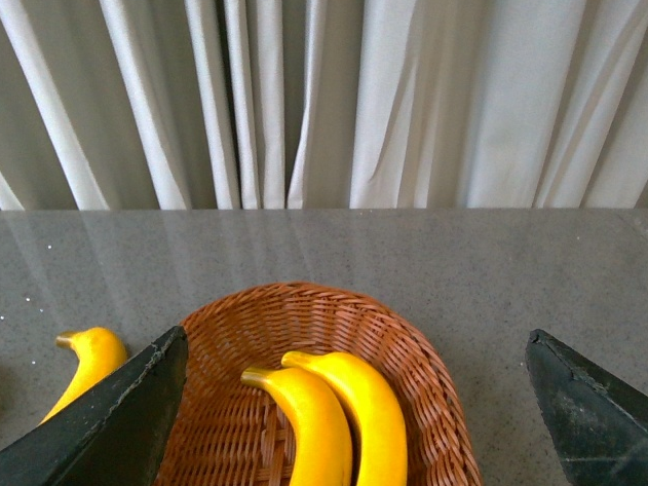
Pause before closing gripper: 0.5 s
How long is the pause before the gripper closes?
The pause before the gripper closes is 0.5 s.
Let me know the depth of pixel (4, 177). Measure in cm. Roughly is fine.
About 63 centimetres from the camera.
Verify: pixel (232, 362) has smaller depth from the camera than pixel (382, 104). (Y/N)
Y
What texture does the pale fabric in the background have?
Vertical folds
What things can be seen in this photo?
Bananas, a basket, a tabletop, curtains, gripper fingers
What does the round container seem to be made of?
It seems to be made of woven wicker or a similar material.
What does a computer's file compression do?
It makes files take up less storage space.
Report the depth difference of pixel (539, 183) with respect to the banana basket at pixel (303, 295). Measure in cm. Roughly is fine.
Looks like 24 centimetres.
